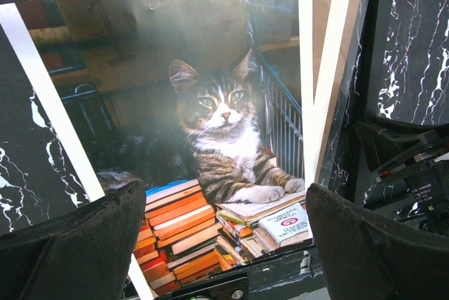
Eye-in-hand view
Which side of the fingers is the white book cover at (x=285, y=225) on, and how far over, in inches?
right 3.7

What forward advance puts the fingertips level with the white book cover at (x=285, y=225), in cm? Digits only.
10.7

